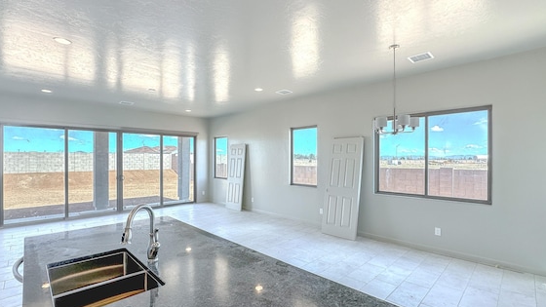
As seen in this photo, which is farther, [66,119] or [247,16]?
[66,119]

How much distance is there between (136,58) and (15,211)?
4995mm

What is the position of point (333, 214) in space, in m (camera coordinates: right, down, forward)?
(1.17, 1.18, 5.01)

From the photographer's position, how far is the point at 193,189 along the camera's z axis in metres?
8.44

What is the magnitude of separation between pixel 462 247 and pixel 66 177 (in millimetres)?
7972

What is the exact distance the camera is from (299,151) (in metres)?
6.20

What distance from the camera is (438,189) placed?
160 inches

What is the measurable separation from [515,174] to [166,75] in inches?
204

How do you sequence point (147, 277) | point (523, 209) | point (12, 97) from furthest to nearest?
point (12, 97)
point (523, 209)
point (147, 277)

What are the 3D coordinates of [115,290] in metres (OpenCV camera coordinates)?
(-0.85, 0.75, 1.43)

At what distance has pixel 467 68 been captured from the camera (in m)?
3.75

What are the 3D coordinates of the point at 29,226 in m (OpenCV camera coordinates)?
(-5.15, 1.56, 5.65)

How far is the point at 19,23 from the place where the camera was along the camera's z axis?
105 inches

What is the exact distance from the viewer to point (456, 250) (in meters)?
3.79

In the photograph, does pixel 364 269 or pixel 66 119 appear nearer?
pixel 364 269

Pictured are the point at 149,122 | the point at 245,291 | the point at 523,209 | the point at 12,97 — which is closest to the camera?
the point at 245,291

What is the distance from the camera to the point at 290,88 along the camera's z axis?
5122 mm

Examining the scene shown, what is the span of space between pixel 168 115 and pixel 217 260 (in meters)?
7.11

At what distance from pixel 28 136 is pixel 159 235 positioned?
5942mm

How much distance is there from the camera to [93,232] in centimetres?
214

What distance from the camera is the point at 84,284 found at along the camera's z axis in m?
1.55

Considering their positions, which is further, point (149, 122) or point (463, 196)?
point (149, 122)

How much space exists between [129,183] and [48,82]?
328 cm
